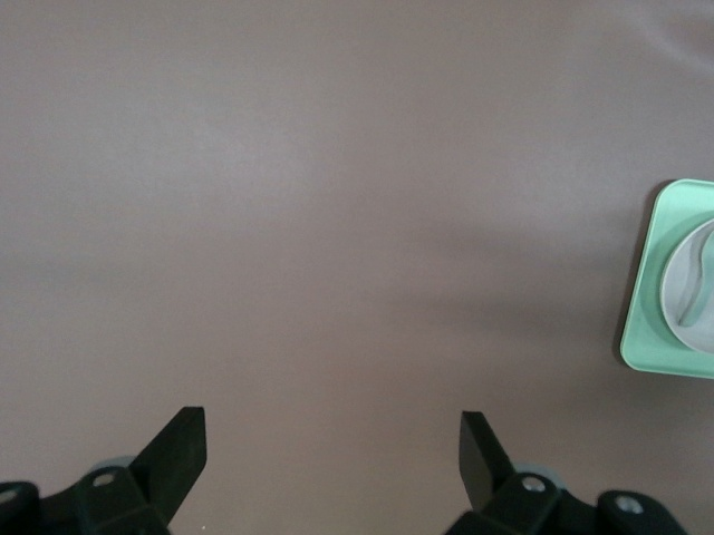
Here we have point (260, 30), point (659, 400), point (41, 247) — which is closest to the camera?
point (260, 30)

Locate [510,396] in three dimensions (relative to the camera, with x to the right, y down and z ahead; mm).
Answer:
(215, 178, 618)

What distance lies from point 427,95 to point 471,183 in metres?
0.12

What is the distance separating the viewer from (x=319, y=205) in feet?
1.87

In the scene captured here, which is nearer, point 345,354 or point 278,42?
point 278,42

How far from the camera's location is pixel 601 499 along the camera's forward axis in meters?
0.10

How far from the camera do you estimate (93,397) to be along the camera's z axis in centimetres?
61.5

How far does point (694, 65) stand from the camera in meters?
0.54

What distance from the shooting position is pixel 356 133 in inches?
21.85

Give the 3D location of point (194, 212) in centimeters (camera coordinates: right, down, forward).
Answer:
(-21.9, -8.0, 57.1)

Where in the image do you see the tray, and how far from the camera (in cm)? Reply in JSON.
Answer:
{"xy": [642, 318], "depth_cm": 59.2}

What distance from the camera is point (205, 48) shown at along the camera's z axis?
0.54 meters

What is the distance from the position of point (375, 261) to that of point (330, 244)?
2.51 inches

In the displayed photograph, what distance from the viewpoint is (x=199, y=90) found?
1.786ft

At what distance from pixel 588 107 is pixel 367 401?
0.49 meters

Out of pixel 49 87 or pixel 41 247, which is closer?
pixel 49 87

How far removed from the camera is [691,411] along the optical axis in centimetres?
62.4

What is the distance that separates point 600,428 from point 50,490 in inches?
32.26
